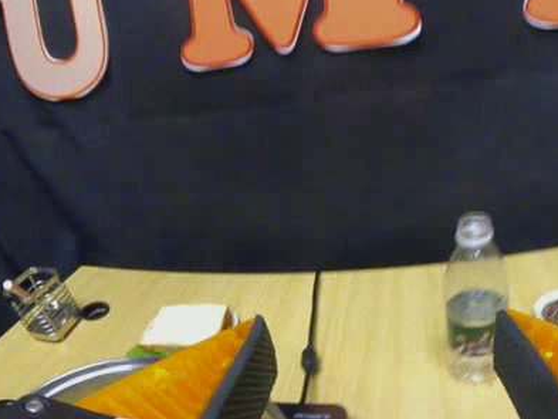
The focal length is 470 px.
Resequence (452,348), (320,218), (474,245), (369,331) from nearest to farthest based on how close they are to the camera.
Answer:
(474,245), (452,348), (369,331), (320,218)

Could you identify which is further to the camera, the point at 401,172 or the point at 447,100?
the point at 401,172

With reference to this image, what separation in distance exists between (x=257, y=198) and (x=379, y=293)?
25.4 cm

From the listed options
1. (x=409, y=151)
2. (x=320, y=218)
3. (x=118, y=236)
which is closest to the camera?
(x=409, y=151)

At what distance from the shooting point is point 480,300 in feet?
1.164

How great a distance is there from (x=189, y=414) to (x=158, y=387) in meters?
0.017

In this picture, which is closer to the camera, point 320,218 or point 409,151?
point 409,151

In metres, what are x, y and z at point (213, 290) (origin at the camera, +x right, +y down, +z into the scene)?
(-0.109, 0.151, 0.730)

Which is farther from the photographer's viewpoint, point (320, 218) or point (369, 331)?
point (320, 218)

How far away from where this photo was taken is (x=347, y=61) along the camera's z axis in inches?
23.37

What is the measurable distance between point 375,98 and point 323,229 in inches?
9.99

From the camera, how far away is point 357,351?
1.727 ft

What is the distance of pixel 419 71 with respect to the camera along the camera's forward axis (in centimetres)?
58.2

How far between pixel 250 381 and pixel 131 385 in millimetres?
35

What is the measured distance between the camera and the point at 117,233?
2.806ft

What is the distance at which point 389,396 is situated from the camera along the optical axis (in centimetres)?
44.4

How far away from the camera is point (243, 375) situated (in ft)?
0.410

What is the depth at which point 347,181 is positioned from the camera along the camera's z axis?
0.684 meters

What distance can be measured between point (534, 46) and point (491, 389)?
51.9cm

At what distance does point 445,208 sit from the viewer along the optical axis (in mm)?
676

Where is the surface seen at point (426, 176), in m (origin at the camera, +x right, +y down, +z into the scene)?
(0.221, -0.053, 0.658)

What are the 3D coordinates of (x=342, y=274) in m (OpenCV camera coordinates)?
(0.095, 0.116, 0.694)

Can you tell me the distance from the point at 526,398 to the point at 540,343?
0.020 meters
